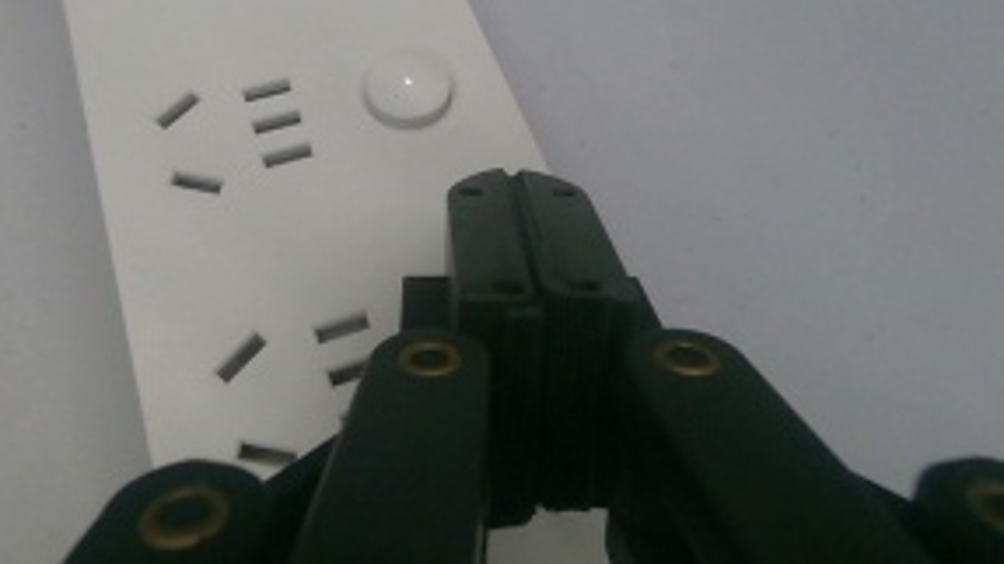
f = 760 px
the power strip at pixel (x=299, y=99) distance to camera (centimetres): 12
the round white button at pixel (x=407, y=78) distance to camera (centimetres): 12
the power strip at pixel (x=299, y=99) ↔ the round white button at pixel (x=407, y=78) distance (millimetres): 18
